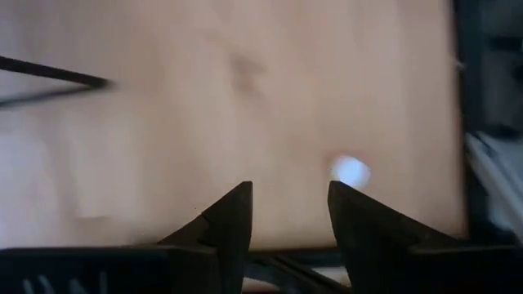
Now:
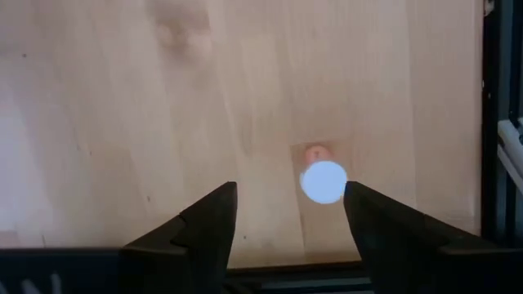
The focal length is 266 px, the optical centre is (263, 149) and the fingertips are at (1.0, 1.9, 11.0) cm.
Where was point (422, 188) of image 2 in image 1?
[417, 186]
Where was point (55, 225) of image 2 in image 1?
[142, 213]
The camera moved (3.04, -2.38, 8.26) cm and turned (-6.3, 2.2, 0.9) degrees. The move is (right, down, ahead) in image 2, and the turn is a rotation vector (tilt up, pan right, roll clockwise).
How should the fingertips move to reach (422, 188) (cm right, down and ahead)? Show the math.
Same point in image 1: (417, 186)
Lens distortion: small
Without the rotation = (417, 186) rotated by (6.3, -2.2, -0.9) degrees = (403, 154)
Shift in y = 154 - 188 = -34 px
Pixels from centre = 154 - 149 = 5 px
Depth = (focal length · move down - pixels from centre · move ahead) / shift = (266 · (-2.38) - 5 · 8.26) / (-34) = (-633.08 - 41.3) / (-34) = -674.38 / (-34) = 19.8 cm
Right of the camera ≈ 12.0 cm
Down from the camera ≈ 2.9 cm
Offset = (right, down, depth) - fingertips = (12.0, 2.9, 19.8) - (1.0, 1.9, 11.0) = (11.0, 1.0, 8.8) cm
Is that point where the fingertips would close? no
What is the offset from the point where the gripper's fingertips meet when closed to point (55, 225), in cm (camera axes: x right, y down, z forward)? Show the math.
Same point in image 1: (142, 213)
Lens distortion: small
Without the rotation = (142, 213) rotated by (6.3, -2.2, -0.9) degrees = (133, 186)
Shift in x = 133 - 55 = 78 px
Pixels from centre = 133 - 263 = -130 px
Depth = (focal length · move right - pixels from centre · move ahead) / shift = (266 · 3.04 - (-130) · 8.26) / 78 = (808.64 - (-1073.8)) / 78 = 1882.44 / 78 = 24.1 cm
Right of the camera ≈ -19.1 cm
Down from the camera ≈ 7.0 cm
Offset = (right, down, depth) - fingertips = (-19.1, 7.0, 24.1) - (1.0, 1.9, 11.0) = (-20.1, 5.1, 13.1) cm
Is that point where the fingertips would close? no
